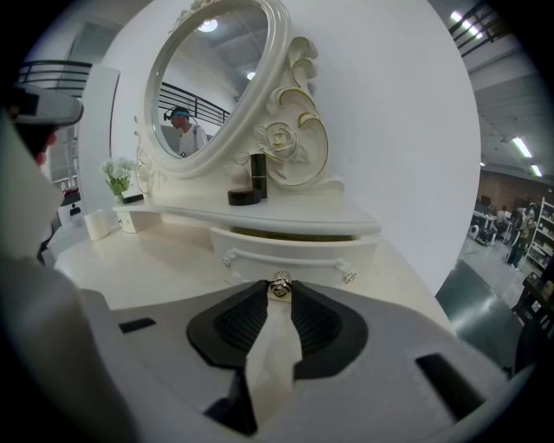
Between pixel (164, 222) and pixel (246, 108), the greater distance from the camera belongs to pixel (164, 222).
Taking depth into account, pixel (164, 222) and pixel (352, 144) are 57.2 centimeters apart.
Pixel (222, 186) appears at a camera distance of 27.3 centimeters.
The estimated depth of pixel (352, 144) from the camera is 22.0 centimeters.
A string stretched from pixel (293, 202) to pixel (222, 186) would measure 17.5 centimeters.
